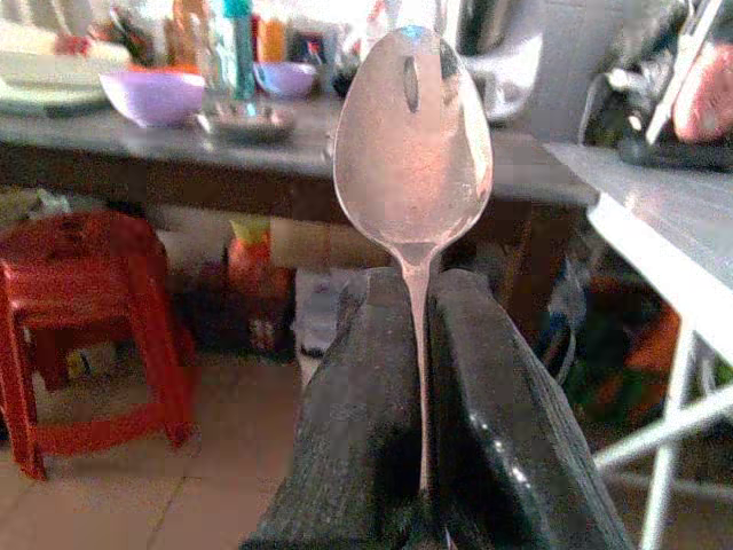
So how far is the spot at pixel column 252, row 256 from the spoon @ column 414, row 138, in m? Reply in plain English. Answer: The straight-line distance between the spot at pixel column 252, row 256 and the spoon @ column 414, row 138 is 1.174 metres.
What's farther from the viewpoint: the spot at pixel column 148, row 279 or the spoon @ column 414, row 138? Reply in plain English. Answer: Comparing the spot at pixel column 148, row 279 with the spoon @ column 414, row 138, the object at greater depth is the spot at pixel column 148, row 279.
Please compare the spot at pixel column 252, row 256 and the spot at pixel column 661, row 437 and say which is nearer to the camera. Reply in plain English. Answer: Between the spot at pixel column 252, row 256 and the spot at pixel column 661, row 437, the one more in the foreground is the spot at pixel column 661, row 437.
